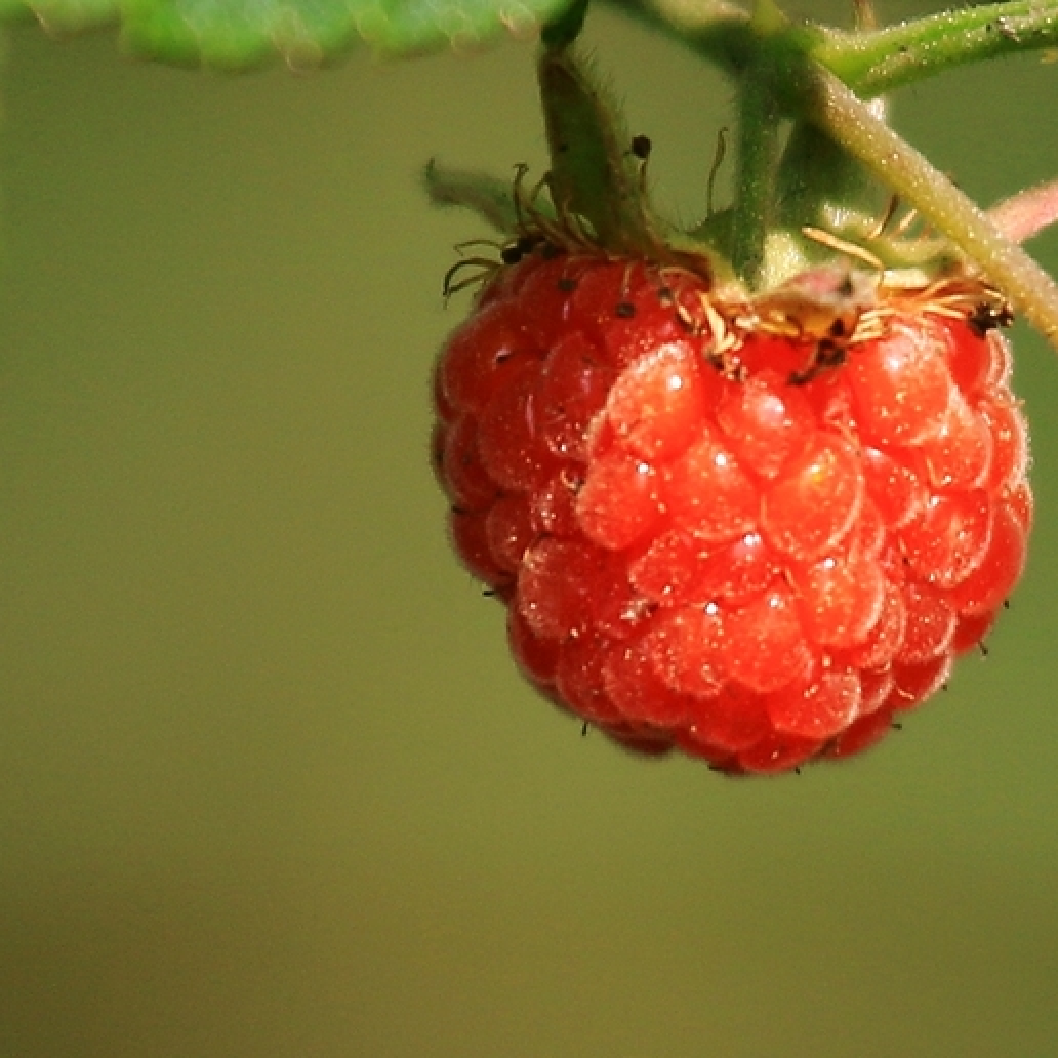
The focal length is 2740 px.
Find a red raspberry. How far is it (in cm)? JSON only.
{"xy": [733, 501], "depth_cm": 7.3}
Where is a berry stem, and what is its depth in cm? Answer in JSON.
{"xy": [753, 177], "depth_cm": 7.2}
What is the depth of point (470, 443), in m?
0.076
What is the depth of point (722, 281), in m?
0.074
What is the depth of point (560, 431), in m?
0.074
